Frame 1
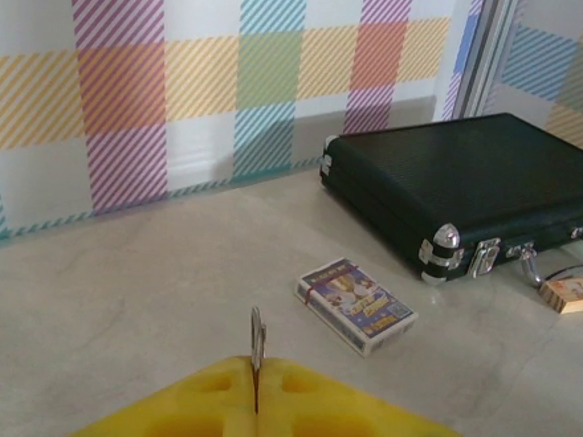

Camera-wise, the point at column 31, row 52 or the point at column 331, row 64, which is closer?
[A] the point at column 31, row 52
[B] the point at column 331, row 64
A

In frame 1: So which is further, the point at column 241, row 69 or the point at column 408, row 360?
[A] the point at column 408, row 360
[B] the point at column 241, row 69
B

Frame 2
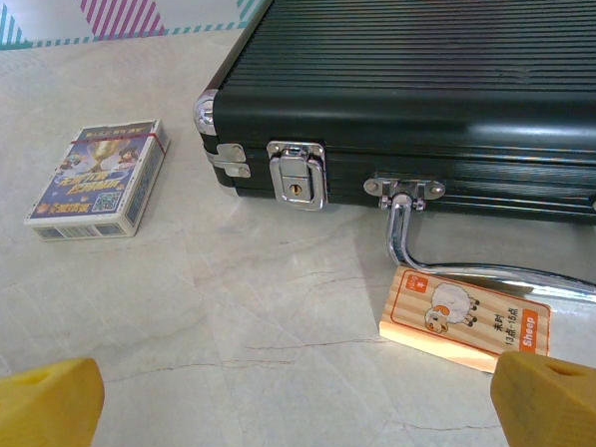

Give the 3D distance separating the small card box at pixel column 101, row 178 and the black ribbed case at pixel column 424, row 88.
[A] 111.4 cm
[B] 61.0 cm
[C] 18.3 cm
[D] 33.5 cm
C

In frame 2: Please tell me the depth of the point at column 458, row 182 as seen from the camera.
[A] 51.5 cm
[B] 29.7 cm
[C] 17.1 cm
C

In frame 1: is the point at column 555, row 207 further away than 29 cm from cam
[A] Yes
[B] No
A

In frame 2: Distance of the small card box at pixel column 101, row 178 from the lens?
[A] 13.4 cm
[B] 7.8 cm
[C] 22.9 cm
C

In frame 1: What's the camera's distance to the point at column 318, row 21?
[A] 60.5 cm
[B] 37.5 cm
A

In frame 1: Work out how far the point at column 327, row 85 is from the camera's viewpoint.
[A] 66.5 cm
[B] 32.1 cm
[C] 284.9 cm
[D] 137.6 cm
A

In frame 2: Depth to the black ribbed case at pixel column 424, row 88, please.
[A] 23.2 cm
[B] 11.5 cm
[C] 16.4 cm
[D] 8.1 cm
C

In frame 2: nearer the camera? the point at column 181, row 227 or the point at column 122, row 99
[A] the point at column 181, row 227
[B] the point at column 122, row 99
A

